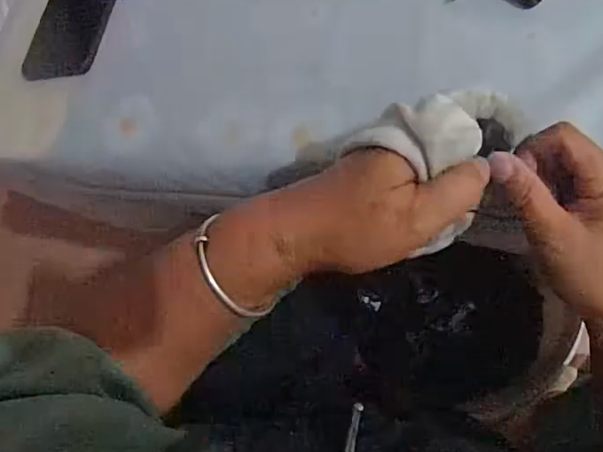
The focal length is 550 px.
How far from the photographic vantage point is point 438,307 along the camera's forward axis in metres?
0.668

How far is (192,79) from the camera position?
0.375 metres

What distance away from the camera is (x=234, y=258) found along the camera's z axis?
10.56 inches

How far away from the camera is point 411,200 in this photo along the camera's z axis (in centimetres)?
23.7

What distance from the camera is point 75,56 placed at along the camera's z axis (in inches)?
15.85

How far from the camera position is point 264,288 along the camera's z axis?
0.888 feet

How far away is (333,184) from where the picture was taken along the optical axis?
0.249 metres

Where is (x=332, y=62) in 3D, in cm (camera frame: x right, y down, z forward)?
(1.8, -11.1, 36.1)

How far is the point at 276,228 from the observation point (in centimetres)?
25.8

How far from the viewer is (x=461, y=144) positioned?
0.228 metres
